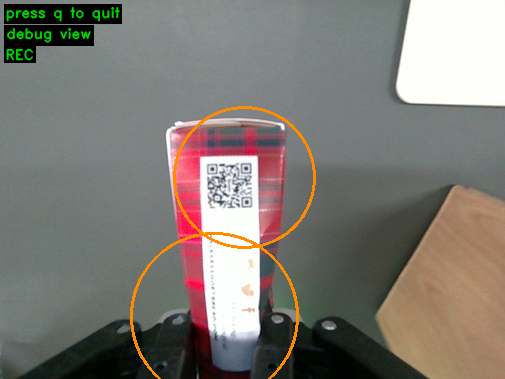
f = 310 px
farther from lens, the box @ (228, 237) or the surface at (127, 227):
surface at (127, 227)
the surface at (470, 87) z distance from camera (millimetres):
548
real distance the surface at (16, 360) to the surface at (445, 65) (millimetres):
1280
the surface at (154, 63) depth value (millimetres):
568
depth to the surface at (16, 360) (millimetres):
873
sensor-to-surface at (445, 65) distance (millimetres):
538
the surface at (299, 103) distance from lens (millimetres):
577
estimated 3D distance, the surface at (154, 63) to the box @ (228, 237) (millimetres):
565
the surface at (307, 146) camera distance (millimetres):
606
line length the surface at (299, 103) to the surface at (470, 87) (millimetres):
307
